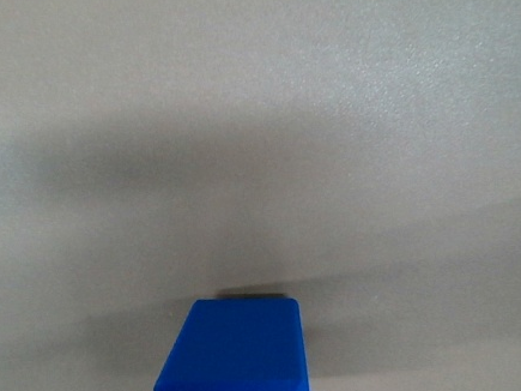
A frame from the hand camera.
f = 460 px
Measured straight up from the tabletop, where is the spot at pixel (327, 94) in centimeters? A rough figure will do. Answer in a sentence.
Its height is 0 cm.
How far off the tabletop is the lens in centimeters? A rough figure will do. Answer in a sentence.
It's 20 cm up.
